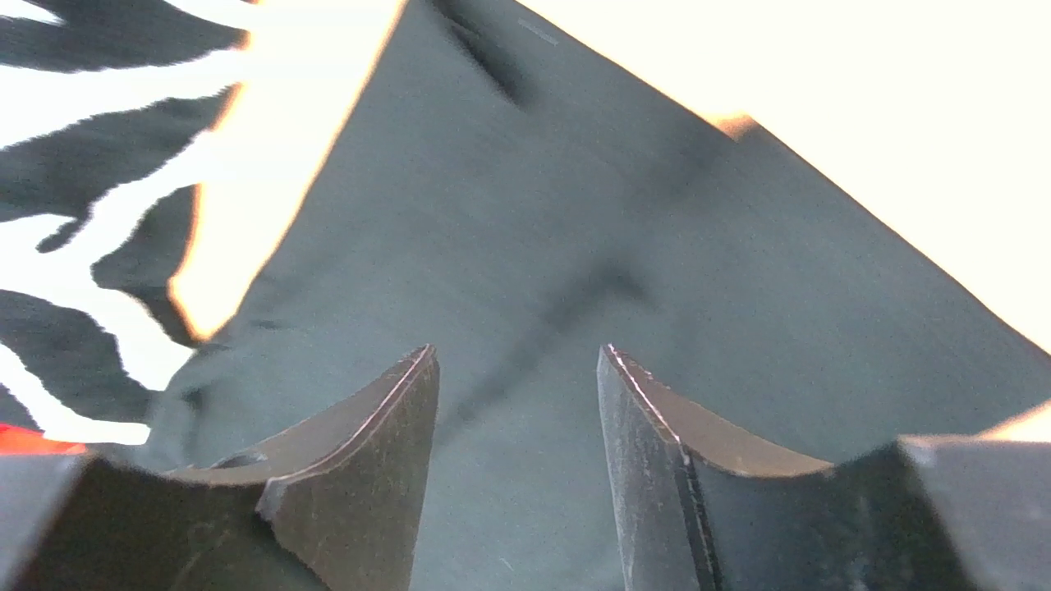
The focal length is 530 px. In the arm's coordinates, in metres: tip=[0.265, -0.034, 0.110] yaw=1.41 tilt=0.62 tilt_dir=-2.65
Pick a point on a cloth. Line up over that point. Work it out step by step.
Cloth: pixel (641, 246)
Going straight down, the gripper lands at: (607, 251)
Error right in the picture ~ 0.014 m
Error up in the picture ~ 0.004 m
Picture right, in the arm's axes = (cos(yaw), sin(yaw)) = (cos(1.41), sin(1.41)) = (0.160, 0.987)
Picture up, in the arm's axes = (-sin(yaw), cos(yaw)) = (-0.987, 0.160)
Move = error right * picture right + error up * picture up = 0.014 * (0.160, 0.987) + 0.004 * (-0.987, 0.160) = (-0.002, 0.014) m
Goal = tip + move = (0.265, -0.034) + (-0.002, 0.014) = (0.263, -0.020) m
Length of the move = sqrt((-0.002)**2 + 0.014**2) = 0.014 m
Lined up to begin with (within 0.02 m)? 0.014 < 0.02, so yes
